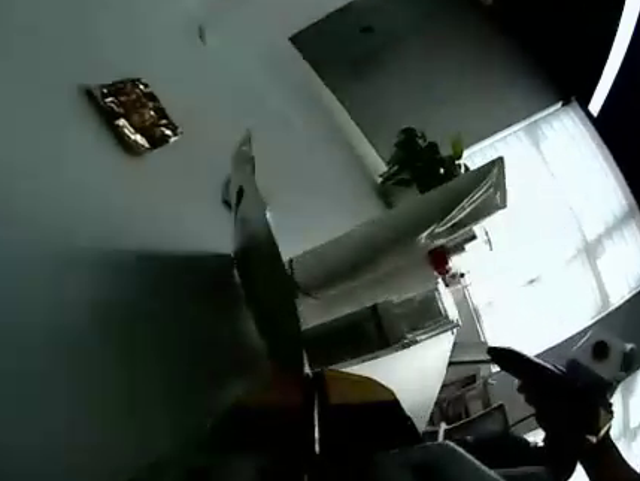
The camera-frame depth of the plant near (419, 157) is 1006 mm.
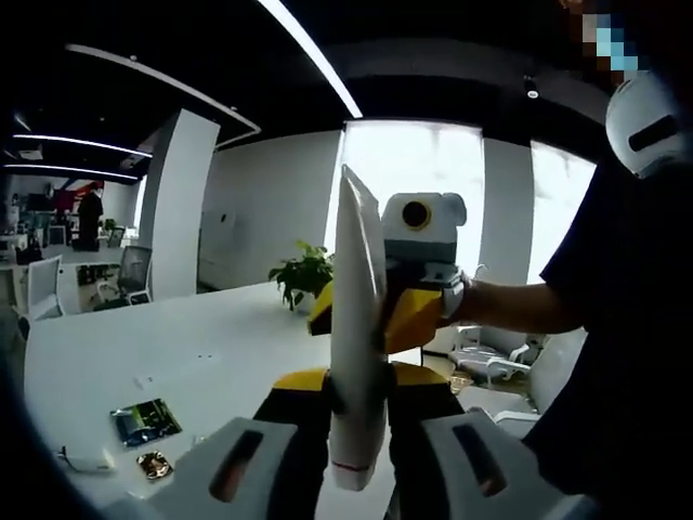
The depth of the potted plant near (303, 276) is 1052 mm.
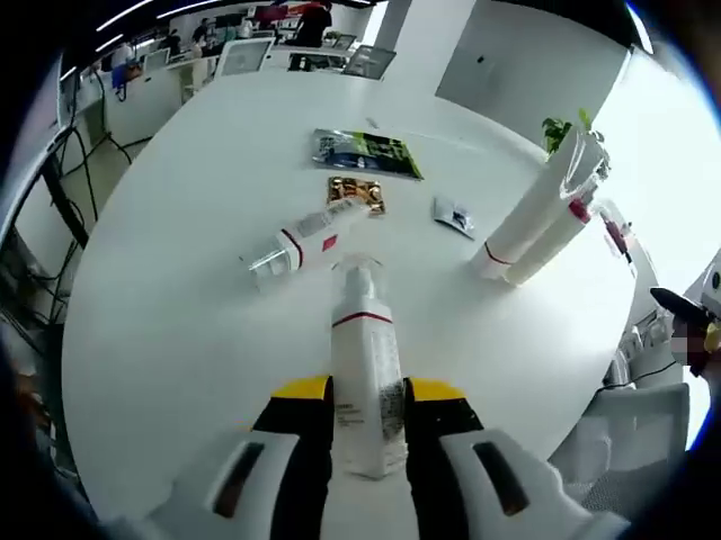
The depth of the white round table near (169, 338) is 130 mm.
